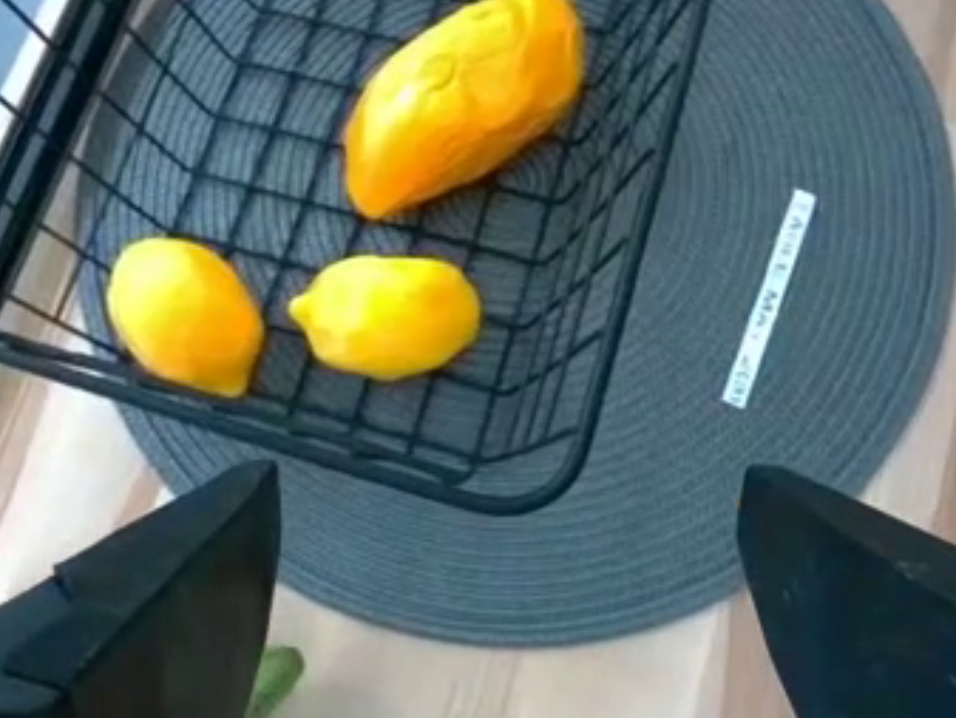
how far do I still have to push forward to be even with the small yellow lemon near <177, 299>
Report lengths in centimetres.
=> About 22.9 centimetres
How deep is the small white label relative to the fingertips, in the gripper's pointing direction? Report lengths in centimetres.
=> About 26.6 centimetres
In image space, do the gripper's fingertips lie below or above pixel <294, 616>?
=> Above
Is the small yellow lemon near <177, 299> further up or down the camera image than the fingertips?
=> Up
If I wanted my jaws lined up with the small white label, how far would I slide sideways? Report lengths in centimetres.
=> 12.3 centimetres right
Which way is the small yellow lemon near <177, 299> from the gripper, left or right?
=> Left
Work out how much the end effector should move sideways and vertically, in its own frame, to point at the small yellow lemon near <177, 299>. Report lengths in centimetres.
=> 11.0 centimetres left, 4.4 centimetres down
